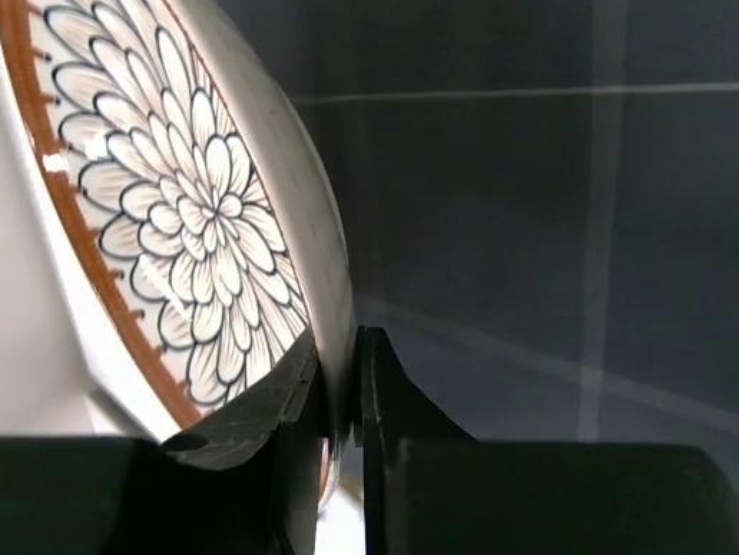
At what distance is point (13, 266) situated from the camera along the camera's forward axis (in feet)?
2.16

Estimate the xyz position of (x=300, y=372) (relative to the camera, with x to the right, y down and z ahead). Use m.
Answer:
(-0.013, 0.018, 0.109)

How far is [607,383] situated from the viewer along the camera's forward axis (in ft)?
0.57

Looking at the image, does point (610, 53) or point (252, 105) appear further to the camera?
point (610, 53)

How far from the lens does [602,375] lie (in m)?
0.17

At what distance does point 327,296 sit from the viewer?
109mm

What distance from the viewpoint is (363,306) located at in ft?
0.82

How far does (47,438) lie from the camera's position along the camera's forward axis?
35 millimetres

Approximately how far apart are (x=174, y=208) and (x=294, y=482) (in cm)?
16.3

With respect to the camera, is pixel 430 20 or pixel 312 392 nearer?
pixel 312 392

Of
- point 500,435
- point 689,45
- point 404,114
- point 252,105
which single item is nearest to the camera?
point 252,105

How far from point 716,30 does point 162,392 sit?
0.24 metres

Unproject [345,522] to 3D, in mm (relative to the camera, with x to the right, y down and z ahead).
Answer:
(-15, 149, 344)

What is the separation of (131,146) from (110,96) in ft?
0.07

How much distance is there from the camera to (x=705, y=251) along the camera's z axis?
13.9cm

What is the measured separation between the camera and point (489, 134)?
0.17 metres

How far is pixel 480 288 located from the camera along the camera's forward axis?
0.20 meters

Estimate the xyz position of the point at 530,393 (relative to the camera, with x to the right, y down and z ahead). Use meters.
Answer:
(0.057, 0.041, 0.199)

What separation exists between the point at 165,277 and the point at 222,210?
0.231ft

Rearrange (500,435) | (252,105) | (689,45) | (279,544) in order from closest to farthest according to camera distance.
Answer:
(279,544)
(252,105)
(689,45)
(500,435)

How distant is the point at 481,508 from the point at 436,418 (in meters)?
0.06

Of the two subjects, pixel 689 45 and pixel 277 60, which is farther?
pixel 277 60

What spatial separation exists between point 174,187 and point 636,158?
6.41 inches
